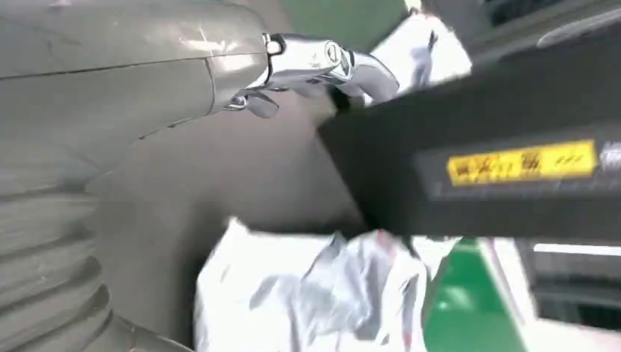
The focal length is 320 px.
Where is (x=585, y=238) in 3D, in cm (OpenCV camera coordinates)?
(20.3, 4.6, 23.0)

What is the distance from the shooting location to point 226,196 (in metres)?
0.249

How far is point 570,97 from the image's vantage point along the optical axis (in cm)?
18.7

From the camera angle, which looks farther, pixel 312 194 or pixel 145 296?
pixel 312 194

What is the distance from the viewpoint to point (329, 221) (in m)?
0.331

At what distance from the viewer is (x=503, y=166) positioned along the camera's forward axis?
0.773 feet

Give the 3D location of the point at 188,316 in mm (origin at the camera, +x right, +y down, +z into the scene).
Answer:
(-82, 94, 215)

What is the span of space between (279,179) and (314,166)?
4.9cm

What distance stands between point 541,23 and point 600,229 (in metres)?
2.550

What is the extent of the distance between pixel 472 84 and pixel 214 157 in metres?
0.193

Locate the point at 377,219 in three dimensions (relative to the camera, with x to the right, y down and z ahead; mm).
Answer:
(74, 48, 350)

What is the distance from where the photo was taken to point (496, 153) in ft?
0.764

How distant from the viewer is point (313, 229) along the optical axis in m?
0.313

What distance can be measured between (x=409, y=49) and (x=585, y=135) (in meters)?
0.319

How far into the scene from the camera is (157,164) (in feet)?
0.705

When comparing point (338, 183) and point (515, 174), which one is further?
point (338, 183)

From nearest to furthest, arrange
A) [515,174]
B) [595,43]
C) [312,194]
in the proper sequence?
[595,43] → [515,174] → [312,194]

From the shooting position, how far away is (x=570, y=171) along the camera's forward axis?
0.690 ft

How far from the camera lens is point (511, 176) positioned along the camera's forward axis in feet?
0.774

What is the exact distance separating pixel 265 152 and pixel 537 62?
20.5cm

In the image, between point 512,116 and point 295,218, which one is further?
point 295,218

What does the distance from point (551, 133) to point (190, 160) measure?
0.245m

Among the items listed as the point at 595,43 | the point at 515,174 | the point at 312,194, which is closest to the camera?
the point at 595,43
